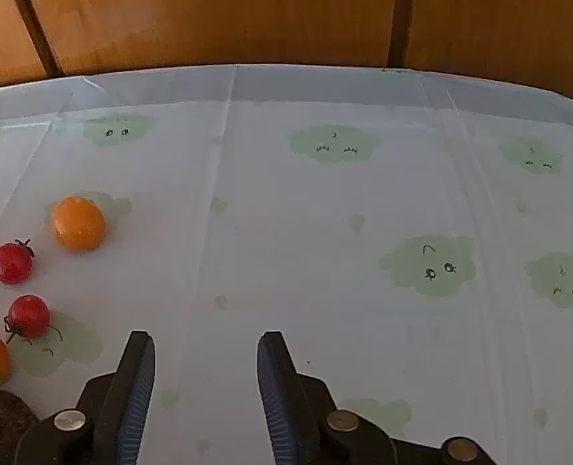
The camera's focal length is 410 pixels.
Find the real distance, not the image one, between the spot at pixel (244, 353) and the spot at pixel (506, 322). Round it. 16 cm
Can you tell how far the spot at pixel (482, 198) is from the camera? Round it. 28 cm
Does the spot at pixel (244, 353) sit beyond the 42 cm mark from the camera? nope
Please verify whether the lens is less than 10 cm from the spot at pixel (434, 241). nope
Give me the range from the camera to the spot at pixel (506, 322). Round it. 22 cm
